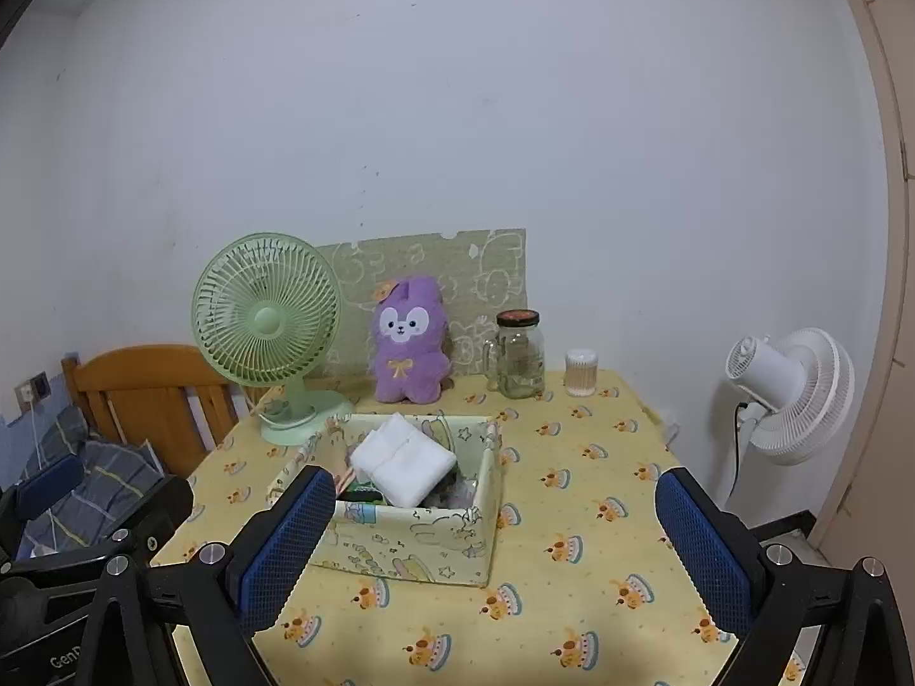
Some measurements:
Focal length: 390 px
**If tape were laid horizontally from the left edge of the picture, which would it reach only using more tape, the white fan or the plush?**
the white fan

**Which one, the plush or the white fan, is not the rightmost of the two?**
the plush

